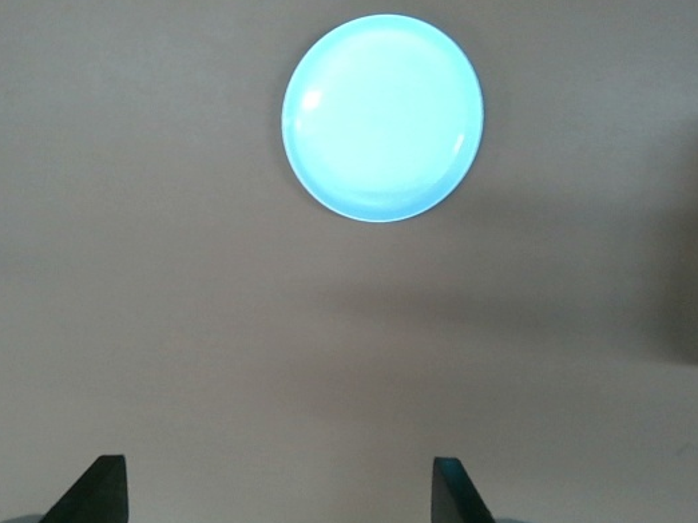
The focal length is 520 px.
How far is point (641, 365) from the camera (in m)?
0.558
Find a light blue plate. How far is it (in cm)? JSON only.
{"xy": [383, 98], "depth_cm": 49.0}
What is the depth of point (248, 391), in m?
0.591
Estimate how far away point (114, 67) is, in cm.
50.0
